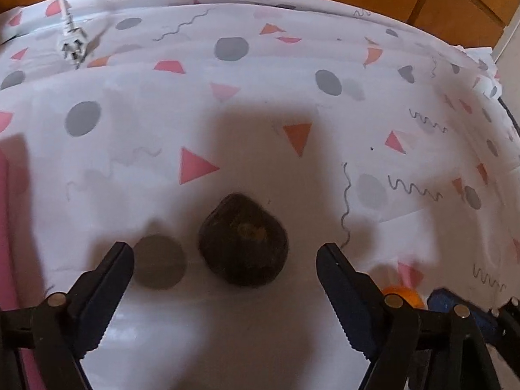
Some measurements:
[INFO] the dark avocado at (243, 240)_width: 45 mm
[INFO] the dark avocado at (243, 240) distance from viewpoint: 121 mm
